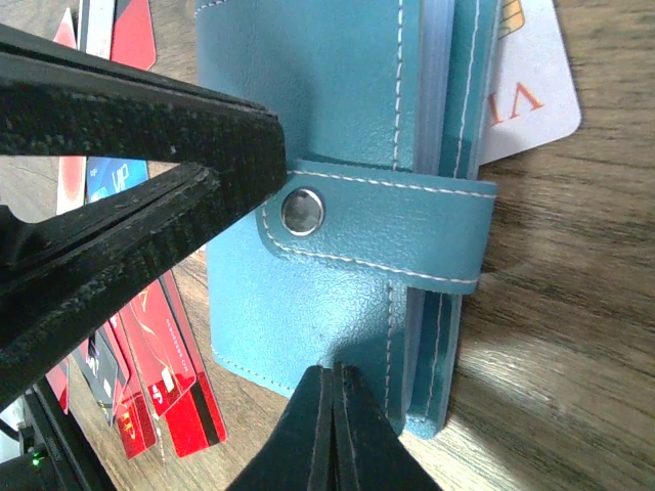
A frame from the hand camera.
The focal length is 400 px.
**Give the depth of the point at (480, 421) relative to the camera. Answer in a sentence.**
The range from the camera to the point at (480, 421) is 9.0 cm.

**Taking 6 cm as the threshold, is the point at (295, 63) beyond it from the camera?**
yes

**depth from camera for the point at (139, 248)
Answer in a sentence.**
The point at (139, 248) sits 7.2 cm from the camera.

